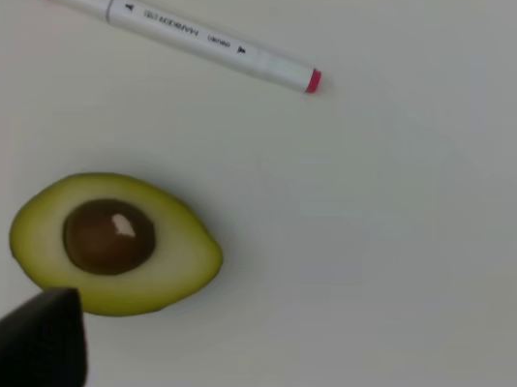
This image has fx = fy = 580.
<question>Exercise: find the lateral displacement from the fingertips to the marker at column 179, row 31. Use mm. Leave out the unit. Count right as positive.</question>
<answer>-71</answer>
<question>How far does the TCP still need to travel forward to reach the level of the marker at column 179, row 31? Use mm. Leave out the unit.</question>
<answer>235</answer>
